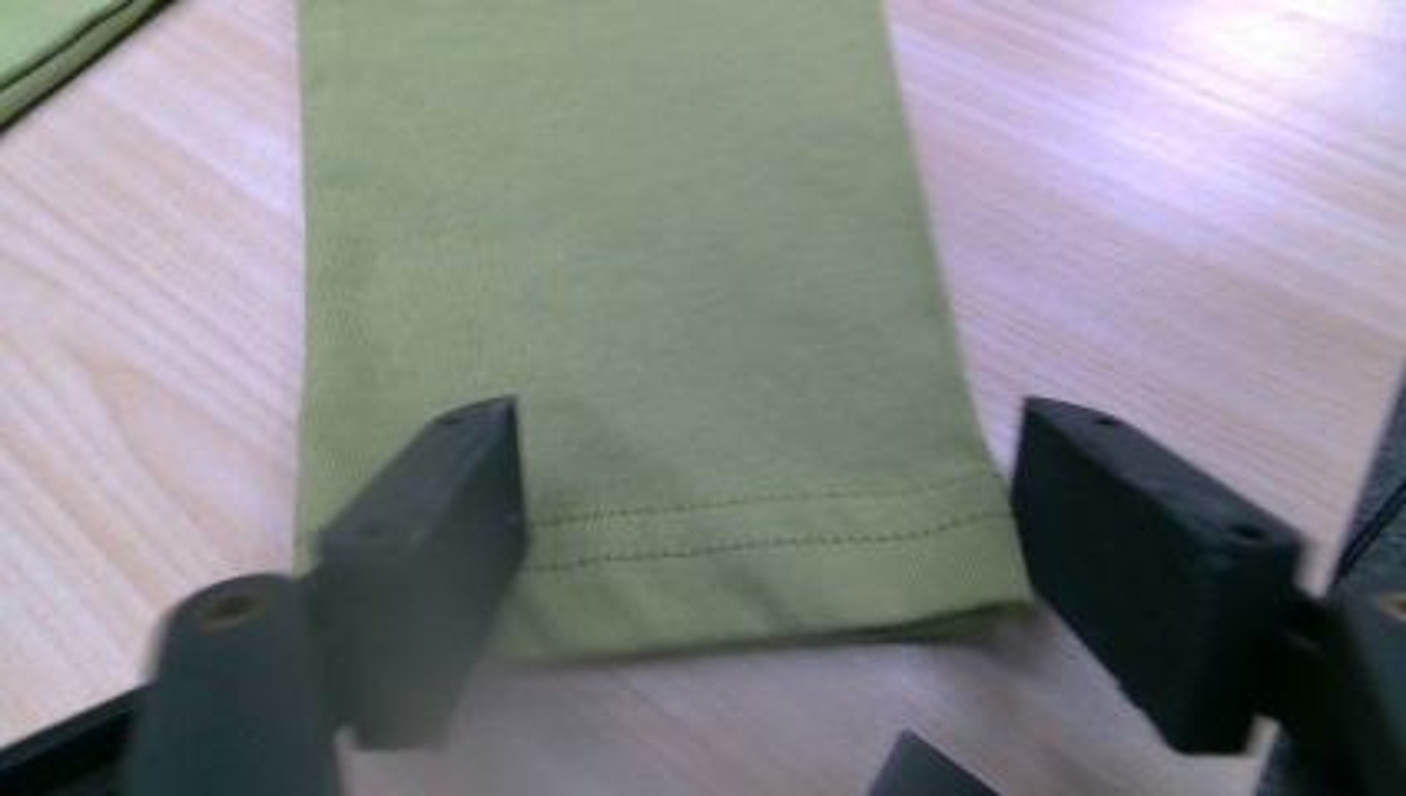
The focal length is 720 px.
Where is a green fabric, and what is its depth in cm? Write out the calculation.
Position in the image: (618, 223)
Edges: (310, 330), (950, 330)
Apparent size = 950 - 310 = 640 px
Actual size ~ 10.8 cm
Depth = focal length * actual size / apparent size = 720 * 10.8 / 640 = 12.2 cm
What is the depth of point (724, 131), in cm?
13.6
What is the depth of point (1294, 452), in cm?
11.0
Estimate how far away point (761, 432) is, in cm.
11.2
